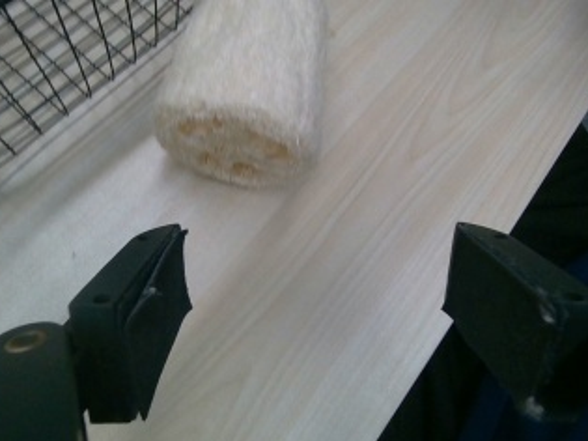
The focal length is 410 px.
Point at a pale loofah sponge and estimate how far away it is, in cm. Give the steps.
Position in the image: (241, 88)
Endpoints: (160, 87), (319, 95)
Apparent size = sqrt((319 - 160)^2 + (95 - 87)^2) = 159 px
Real size ≈ 5.8 cm
Depth = focal length * real size / apparent size = 410 * 5.8 / 159 = 15.0 cm
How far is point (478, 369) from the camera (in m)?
0.270
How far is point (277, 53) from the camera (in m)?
0.144
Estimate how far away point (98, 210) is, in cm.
17.9
